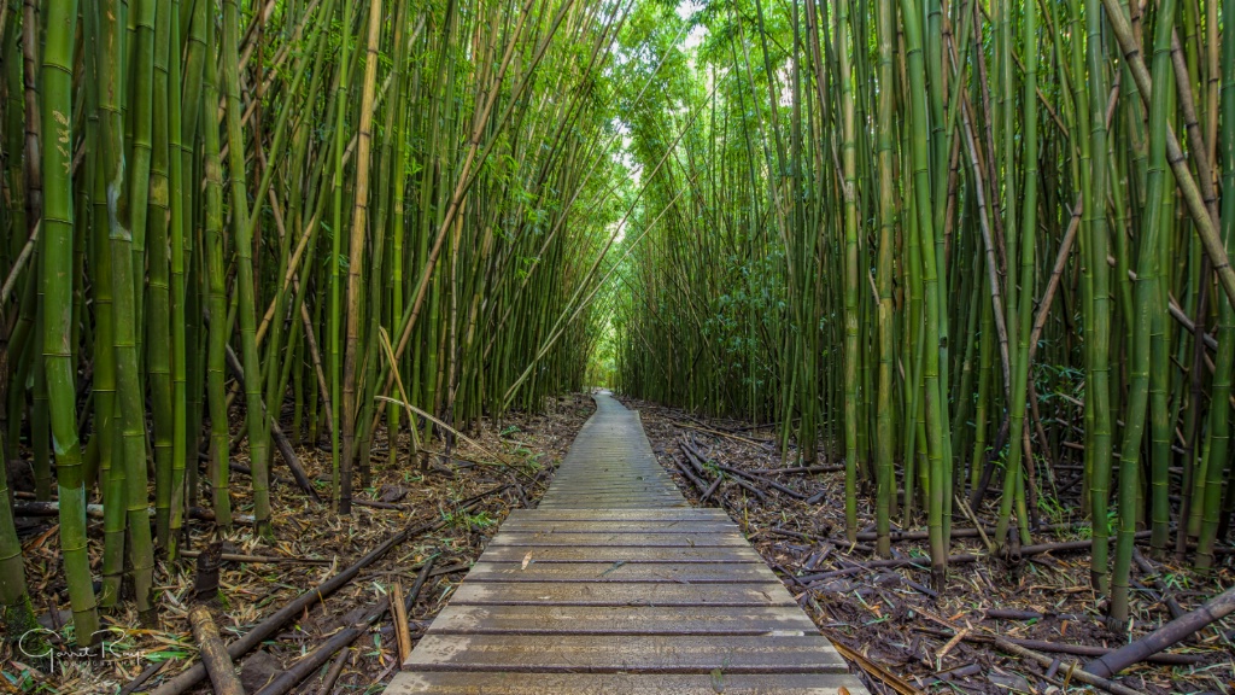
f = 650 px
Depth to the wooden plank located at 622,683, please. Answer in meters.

Approx. 1.51 meters.

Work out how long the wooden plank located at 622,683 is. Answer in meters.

Approx. 1.11 meters.

